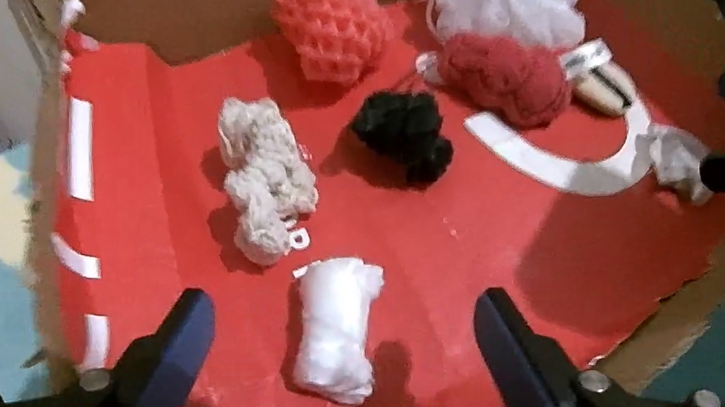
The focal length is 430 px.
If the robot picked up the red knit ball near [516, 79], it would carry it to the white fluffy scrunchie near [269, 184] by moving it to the left in the frame.
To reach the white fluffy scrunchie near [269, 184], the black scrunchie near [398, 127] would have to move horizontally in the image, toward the left.
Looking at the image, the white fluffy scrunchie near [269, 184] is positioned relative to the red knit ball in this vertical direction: down.
